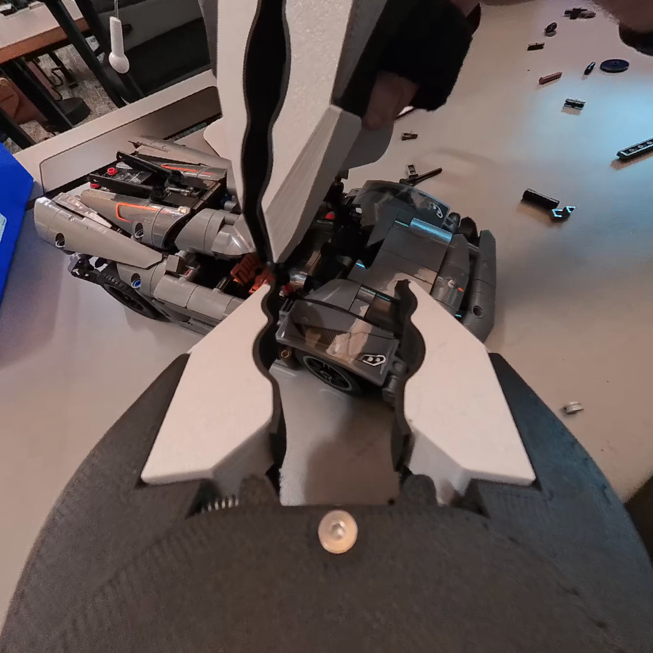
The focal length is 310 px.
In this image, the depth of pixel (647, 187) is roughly 21 centimeters.
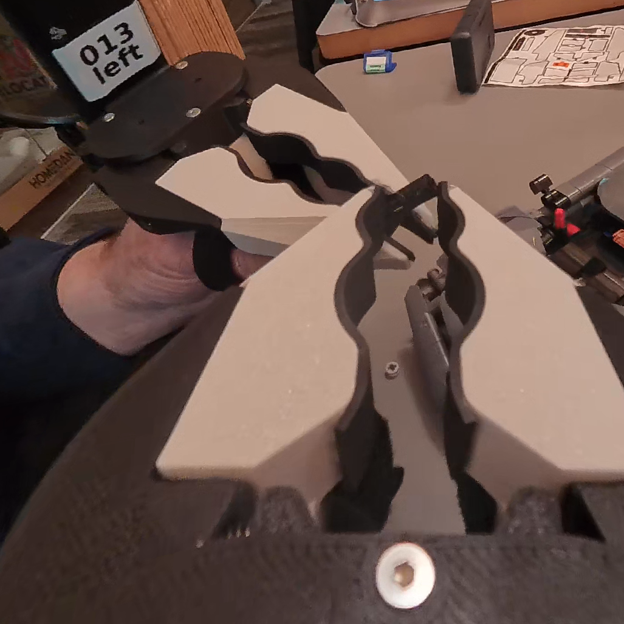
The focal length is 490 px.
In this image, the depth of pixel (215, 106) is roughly 20 centimeters.
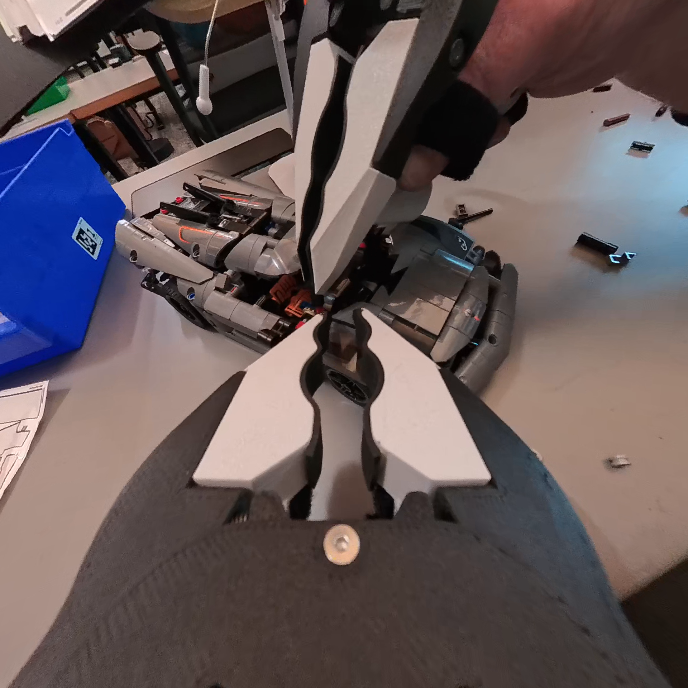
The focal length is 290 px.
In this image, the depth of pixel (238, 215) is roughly 20 centimeters.
